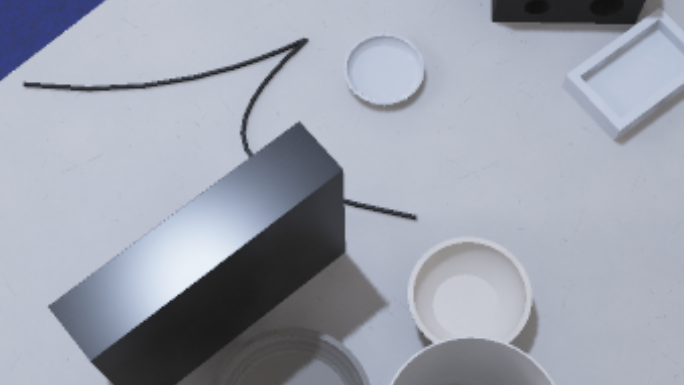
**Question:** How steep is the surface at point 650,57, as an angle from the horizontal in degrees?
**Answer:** 0°.

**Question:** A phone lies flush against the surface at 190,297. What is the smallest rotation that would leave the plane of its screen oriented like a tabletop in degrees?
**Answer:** 89°.

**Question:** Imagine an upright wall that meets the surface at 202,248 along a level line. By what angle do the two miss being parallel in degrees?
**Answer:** 90°.

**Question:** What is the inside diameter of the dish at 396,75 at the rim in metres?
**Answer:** 0.057 m.

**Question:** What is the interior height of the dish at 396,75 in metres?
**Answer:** 0.007 m.

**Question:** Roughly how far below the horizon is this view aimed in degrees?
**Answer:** 66°.

